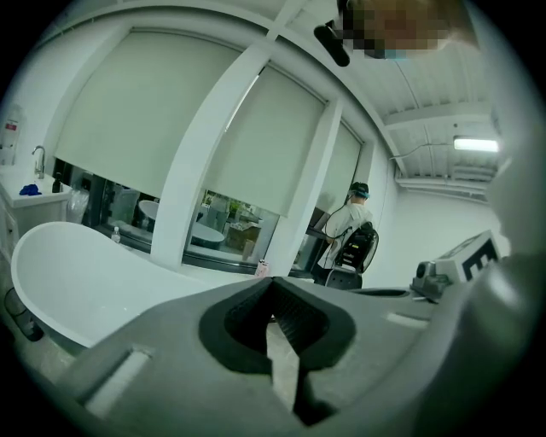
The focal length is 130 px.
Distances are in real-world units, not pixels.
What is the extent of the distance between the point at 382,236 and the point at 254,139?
2.437 metres

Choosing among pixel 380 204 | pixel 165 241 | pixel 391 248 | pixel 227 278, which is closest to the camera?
pixel 165 241

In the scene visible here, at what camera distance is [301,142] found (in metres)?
1.165

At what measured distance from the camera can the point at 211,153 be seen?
771mm

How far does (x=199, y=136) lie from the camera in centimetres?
69.4

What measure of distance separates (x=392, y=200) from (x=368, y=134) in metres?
1.303

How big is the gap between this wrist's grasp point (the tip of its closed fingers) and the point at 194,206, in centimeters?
94.5

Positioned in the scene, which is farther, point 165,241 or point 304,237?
point 304,237

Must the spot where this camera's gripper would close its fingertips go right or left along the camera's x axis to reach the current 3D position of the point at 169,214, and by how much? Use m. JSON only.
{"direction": "left", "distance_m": 0.685}

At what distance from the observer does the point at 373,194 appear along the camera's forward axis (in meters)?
1.503

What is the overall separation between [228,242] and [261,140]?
104.7 centimetres

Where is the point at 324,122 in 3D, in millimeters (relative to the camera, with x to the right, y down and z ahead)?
(540, -994, 1125)

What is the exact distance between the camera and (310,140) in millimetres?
1198

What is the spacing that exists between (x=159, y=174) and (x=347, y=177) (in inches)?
77.60

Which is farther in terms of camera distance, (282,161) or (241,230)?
(241,230)

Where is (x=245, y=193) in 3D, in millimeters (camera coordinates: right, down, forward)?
(-231, -196, 1044)

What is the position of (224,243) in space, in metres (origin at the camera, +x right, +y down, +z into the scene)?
(-0.507, 0.281, 1.290)

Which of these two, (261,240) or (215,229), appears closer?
(215,229)

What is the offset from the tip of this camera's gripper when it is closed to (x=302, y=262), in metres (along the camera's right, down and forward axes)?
(0.404, 0.590, 1.627)

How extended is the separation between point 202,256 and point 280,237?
80.3 centimetres

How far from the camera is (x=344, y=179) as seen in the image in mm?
1492

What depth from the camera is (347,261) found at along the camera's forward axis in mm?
932

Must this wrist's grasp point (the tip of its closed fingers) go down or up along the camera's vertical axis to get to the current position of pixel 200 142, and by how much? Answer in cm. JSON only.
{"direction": "up", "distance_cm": 53.6}

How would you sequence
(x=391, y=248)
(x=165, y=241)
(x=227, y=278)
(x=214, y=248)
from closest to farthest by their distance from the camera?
(x=165, y=241) < (x=227, y=278) < (x=214, y=248) < (x=391, y=248)

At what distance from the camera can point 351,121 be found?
127.0cm

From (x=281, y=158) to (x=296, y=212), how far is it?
0.513 meters

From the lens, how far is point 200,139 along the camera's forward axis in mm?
701
